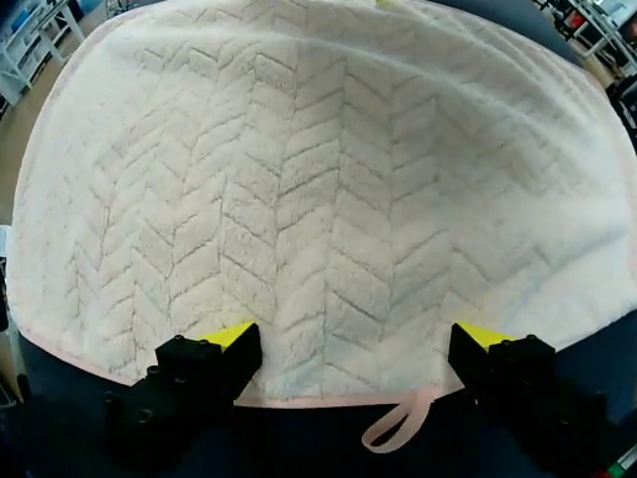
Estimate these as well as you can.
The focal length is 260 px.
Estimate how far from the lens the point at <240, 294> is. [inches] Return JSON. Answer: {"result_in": 4.3}
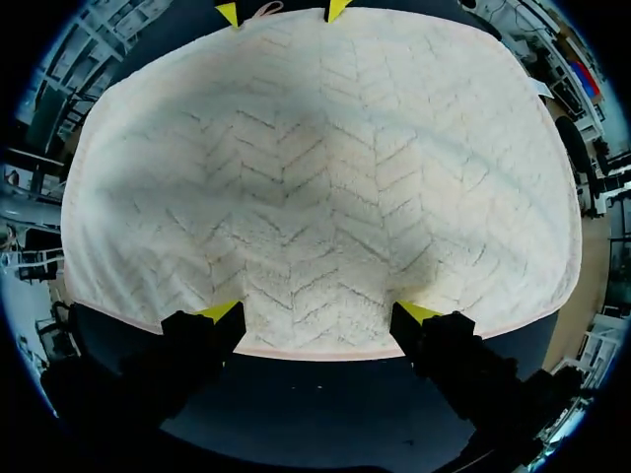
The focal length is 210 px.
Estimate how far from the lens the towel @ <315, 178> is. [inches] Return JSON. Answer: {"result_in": 4.4}
